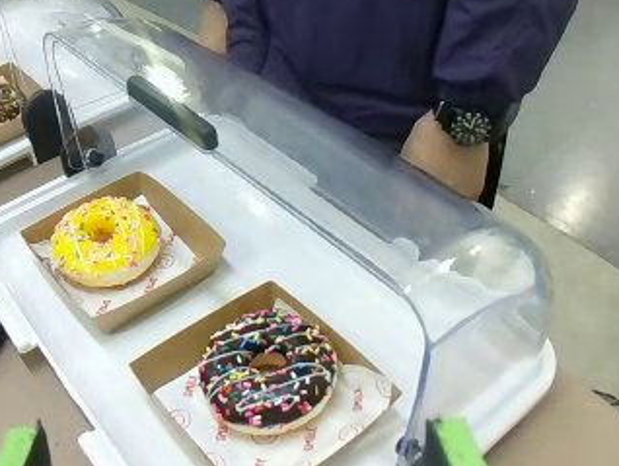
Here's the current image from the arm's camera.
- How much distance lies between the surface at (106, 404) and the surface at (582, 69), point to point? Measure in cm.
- 220.6 centimetres.
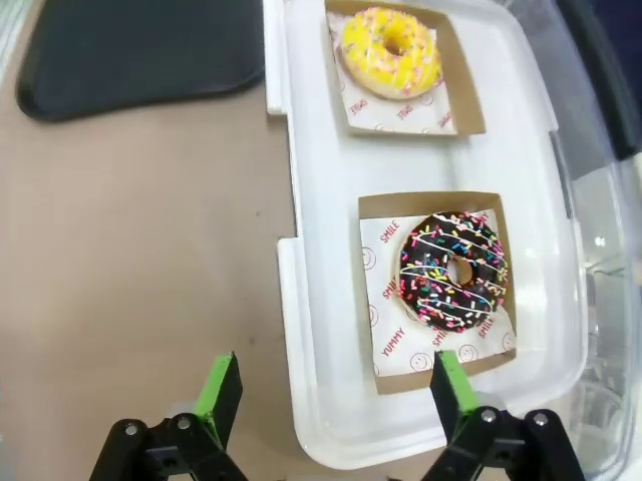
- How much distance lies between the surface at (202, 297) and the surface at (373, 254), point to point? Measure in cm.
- 13.0 centimetres.
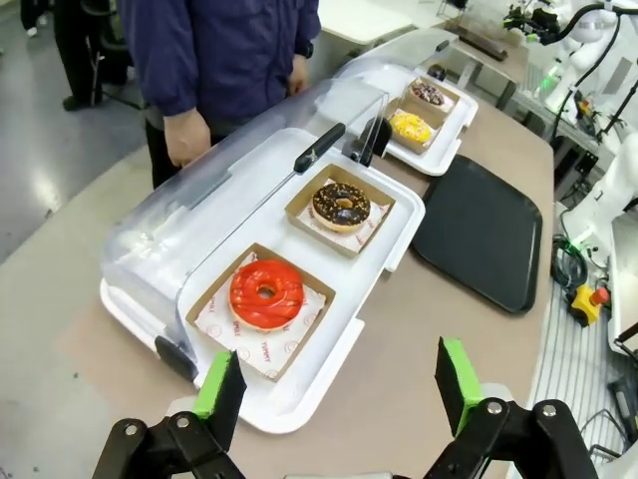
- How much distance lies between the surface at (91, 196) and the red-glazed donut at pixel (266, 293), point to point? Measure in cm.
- 153.5 centimetres.
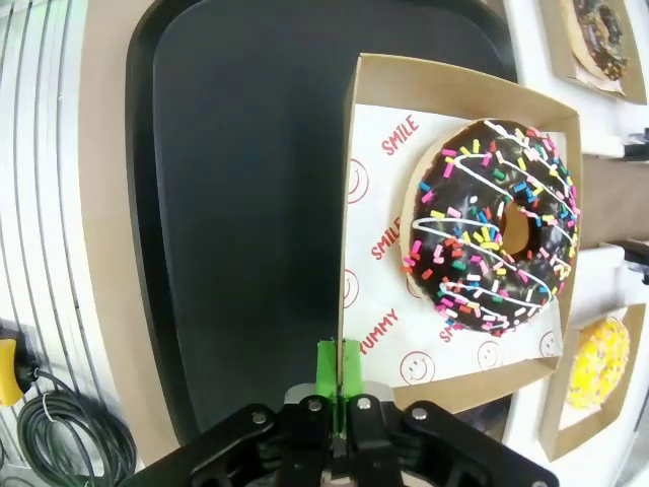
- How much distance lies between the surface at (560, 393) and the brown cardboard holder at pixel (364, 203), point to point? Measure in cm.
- 25.2 centimetres.
